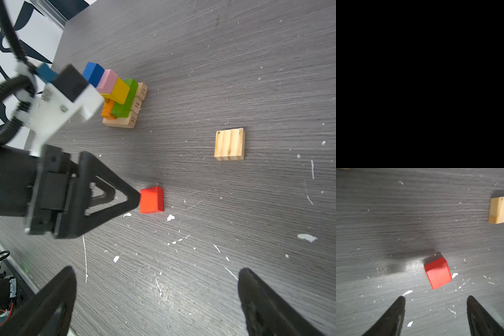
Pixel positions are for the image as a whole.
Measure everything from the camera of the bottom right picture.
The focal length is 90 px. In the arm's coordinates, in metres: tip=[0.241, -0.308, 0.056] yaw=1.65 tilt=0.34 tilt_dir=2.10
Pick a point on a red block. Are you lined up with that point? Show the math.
Red block: at (438, 273)
Spot straight below the gripper: (424, 278)
Gap right in the image ≈ 0.015 m
Gap up in the image ≈ 0.013 m
Image right, in the arm's axes = (cos(yaw), sin(yaw)) = (cos(1.65), sin(1.65)) = (-0.079, 0.997)
Image up, in the arm's axes = (-sin(yaw), cos(yaw)) = (-0.997, -0.079)
Move = gap right · image right + gap up · image up = 0.015 · (-0.079, 0.997) + 0.013 · (-0.997, -0.079) = (-0.014, 0.014) m
New position = tip + move = (0.241, -0.308) + (-0.014, 0.014) = (0.227, -0.294) m
Length of the move = √((-0.014)² + 0.014²) = 0.01980 m
Lined up (within 0.02 m)? 0.01980 < 0.02, so yes
